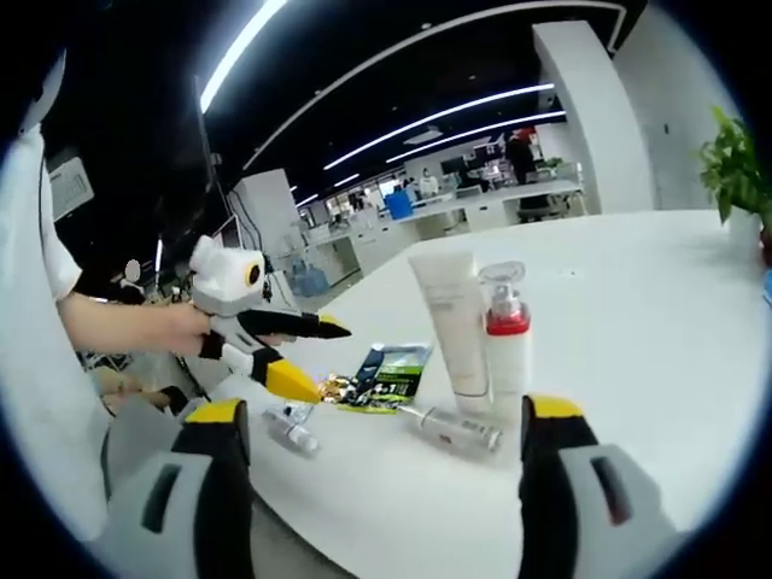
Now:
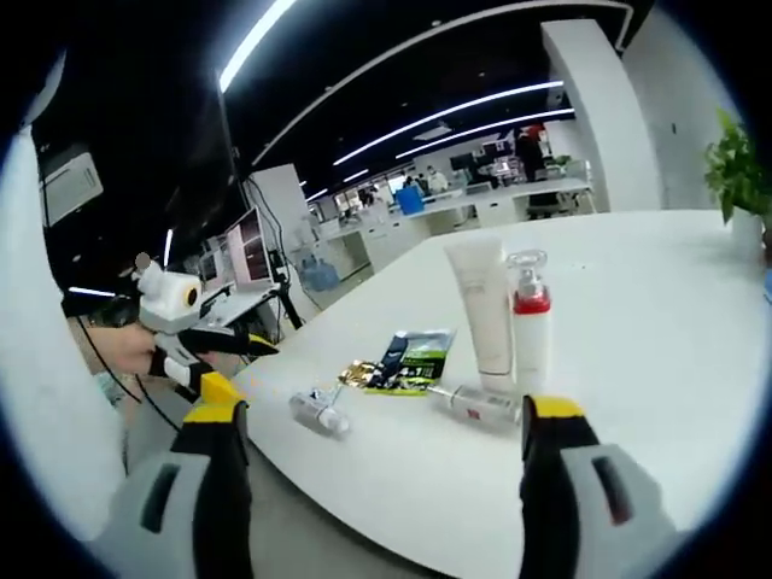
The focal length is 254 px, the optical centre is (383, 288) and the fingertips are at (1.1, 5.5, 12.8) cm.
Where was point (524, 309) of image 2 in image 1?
[498, 329]
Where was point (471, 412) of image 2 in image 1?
[443, 437]
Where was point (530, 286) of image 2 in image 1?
[505, 303]
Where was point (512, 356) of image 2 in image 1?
[488, 376]
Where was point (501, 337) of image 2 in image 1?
[475, 356]
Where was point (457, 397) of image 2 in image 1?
[429, 419]
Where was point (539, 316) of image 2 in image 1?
[516, 337]
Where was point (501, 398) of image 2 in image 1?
[475, 422]
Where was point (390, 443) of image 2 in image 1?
[359, 464]
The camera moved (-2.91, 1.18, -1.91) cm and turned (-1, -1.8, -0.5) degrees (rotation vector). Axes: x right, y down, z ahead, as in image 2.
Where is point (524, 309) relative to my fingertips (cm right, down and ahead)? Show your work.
Same point in image 1: (498, 329)
Lens distortion: too large to triangulate
Depth by eye ≈ 20.3 cm
Right of the camera ≈ 12.7 cm
Down from the camera ≈ 1.9 cm
From the fingertips = (right, down, depth) - fingertips = (12.7, 1.9, 20.3) - (1.1, 5.5, 12.8) = (11.6, -3.6, 7.5) cm
Between the fingers? no
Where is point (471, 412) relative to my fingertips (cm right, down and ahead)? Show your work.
Same point in image 1: (443, 437)
Lens distortion: too large to triangulate
Depth by eye ≈ 24.0 cm
Right of the camera ≈ 9.6 cm
Down from the camera ≈ 13.6 cm
From the fingertips = (right, down, depth) - fingertips = (9.6, 13.6, 24.0) - (1.1, 5.5, 12.8) = (8.5, 8.1, 11.2) cm
Between the fingers? no
